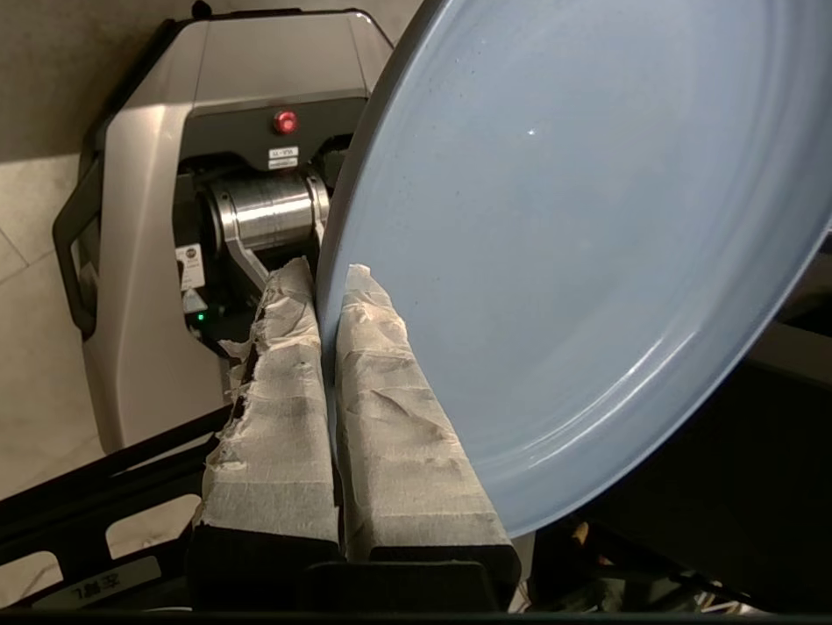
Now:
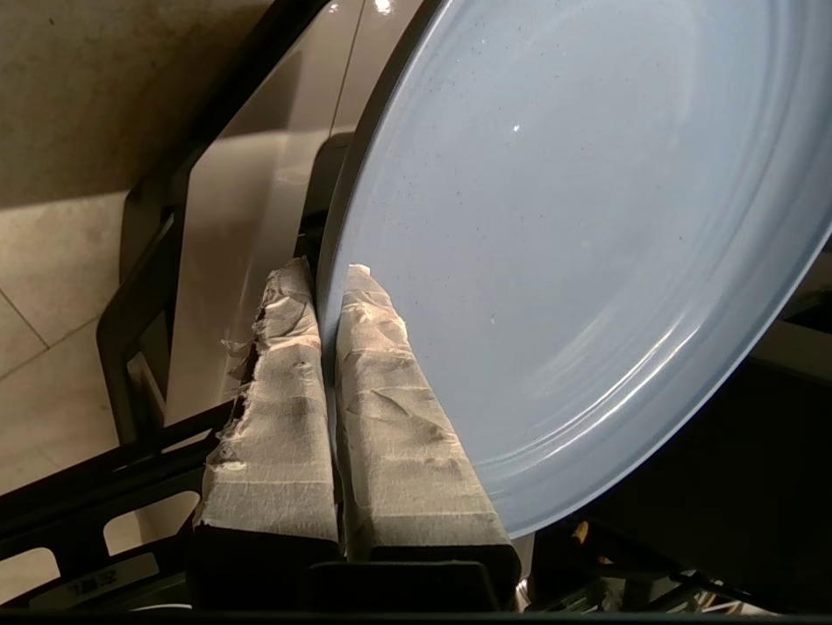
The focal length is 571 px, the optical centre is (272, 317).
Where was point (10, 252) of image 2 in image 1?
[0, 194]
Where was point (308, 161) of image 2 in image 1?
[179, 124]
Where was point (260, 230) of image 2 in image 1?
[151, 167]
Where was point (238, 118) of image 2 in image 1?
[134, 98]
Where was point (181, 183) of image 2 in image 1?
[102, 137]
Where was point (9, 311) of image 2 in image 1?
[0, 237]
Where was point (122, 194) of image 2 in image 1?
[78, 154]
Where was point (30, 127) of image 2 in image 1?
[13, 107]
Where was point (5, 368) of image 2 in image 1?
out of view
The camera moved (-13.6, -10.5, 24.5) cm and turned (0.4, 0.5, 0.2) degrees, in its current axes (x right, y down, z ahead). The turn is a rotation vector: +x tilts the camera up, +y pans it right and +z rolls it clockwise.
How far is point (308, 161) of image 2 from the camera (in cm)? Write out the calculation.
Same point in image 1: (179, 124)
Lens distortion: small
Without the rotation = (179, 124) rotated by (-0.4, -0.5, -0.2) degrees = (173, 128)
Parallax in x = 173 - 308 = -135 px
Pixels from centre = 173 - 272 = -99 px
Depth = (focal length * move right - pixels from centre * move ahead) / parallax = (571 * (-13.6) - (-99) * 24.5) / (-135) = (-7765.6 - (-2425.5)) / (-135) = -5340.1 / (-135) = 39.6 cm
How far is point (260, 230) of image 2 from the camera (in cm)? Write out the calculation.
Same point in image 1: (151, 167)
Lens distortion: small
Without the rotation = (151, 167) rotated by (-0.4, -0.5, -0.2) degrees = (145, 171)
Parallax in x = 145 - 260 = -115 px
Pixels from centre = 145 - 272 = -127 px
Depth = (focal length * move right - pixels from centre * move ahead) / parallax = (571 * (-13.6) - (-127) * 24.5) / (-115) = (-7765.6 - (-3111.5)) / (-115) = -4654.1 / (-115) = 40.5 cm
